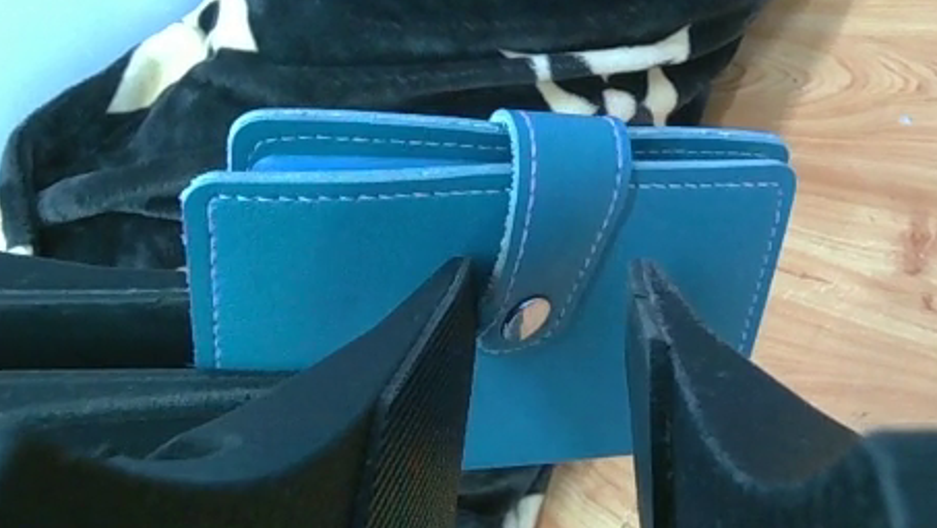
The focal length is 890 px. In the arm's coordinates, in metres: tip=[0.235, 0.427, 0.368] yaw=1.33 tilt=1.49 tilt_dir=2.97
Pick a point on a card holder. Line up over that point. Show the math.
Card holder: at (356, 197)
Spot straight below the gripper: (554, 287)
Error right in the image ≈ -0.011 m
Error up in the image ≈ 0.006 m
Image right, in the arm's axes = (cos(yaw), sin(yaw)) = (cos(1.33), sin(1.33)) = (0.238, 0.971)
Image up, in the arm's axes = (-sin(yaw), cos(yaw)) = (-0.971, 0.238)
Move = error right × image right + error up × image up = -0.011 × (0.238, 0.971) + 0.006 × (-0.971, 0.238) = (-0.008, -0.009) m
Goal = tip + move = (0.235, 0.427) + (-0.008, -0.009) = (0.227, 0.418) m
Distance to move = √((-0.008)² + (-0.009)²) = 0.012 m
Lined up to begin with (within 0.02 m)? 0.012 < 0.02, so yes
